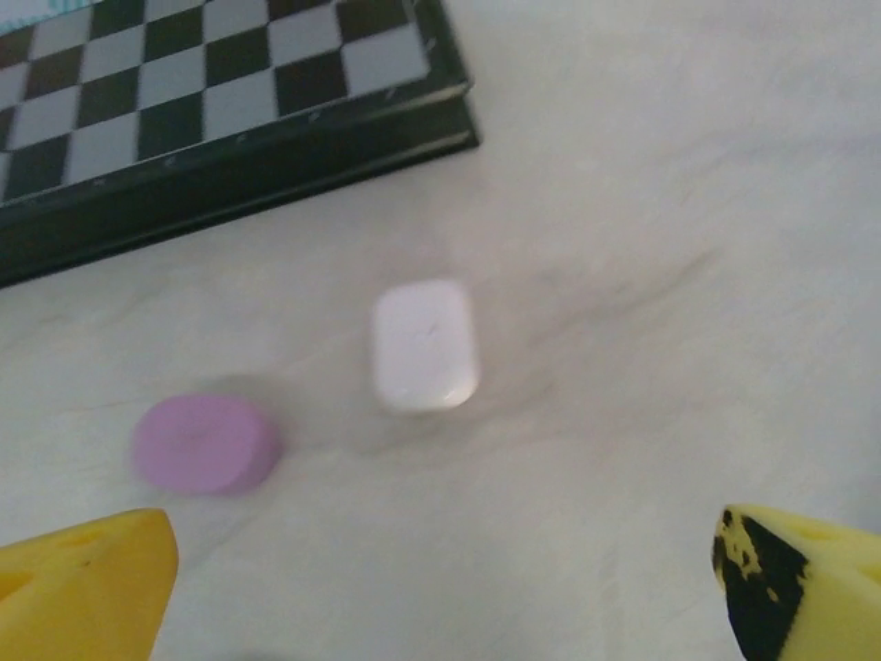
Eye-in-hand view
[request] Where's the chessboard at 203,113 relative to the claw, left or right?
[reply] left
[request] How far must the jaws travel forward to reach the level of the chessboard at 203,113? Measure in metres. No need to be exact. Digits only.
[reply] 0.24
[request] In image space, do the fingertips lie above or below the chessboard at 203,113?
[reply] below
